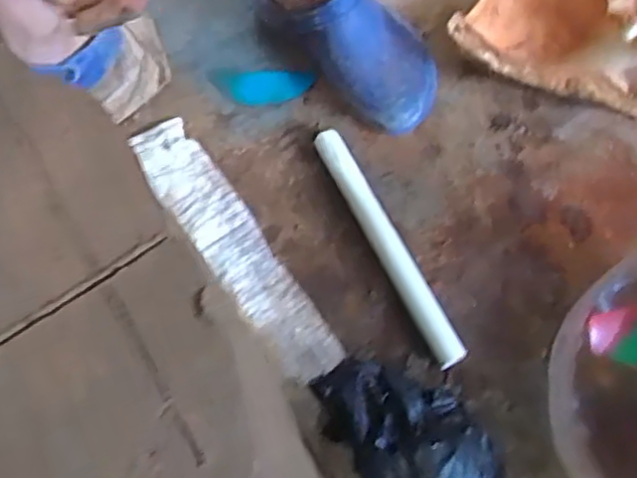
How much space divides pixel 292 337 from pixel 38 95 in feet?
0.993

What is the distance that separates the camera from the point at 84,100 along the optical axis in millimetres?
454

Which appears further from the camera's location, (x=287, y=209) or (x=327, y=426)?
(x=287, y=209)

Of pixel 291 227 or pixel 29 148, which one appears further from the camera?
pixel 291 227

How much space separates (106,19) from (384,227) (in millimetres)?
325

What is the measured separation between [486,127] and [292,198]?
8.70 inches

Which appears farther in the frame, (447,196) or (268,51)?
(268,51)

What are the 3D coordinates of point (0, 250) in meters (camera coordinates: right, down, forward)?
(-0.190, 0.005, 0.416)

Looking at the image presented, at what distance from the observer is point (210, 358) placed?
38.0cm

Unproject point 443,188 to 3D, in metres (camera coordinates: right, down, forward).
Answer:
(0.132, -0.054, 0.657)

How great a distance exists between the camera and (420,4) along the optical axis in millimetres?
735

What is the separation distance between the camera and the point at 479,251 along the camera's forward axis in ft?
2.074

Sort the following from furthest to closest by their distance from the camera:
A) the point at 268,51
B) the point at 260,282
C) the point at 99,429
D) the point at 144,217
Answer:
the point at 268,51, the point at 260,282, the point at 144,217, the point at 99,429

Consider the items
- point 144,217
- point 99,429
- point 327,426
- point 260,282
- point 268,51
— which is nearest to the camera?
point 99,429

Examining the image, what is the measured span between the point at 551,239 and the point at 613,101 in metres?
0.151

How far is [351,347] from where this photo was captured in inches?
24.43

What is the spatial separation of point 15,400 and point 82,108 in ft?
0.618

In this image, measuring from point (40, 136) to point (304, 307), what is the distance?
0.289 metres

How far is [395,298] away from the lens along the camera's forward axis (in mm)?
625

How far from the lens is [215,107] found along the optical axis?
0.727 meters

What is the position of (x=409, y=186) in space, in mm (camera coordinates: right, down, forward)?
(99, -57, 669)

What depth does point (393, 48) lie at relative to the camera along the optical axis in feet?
2.148

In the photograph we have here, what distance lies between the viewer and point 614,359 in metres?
0.555
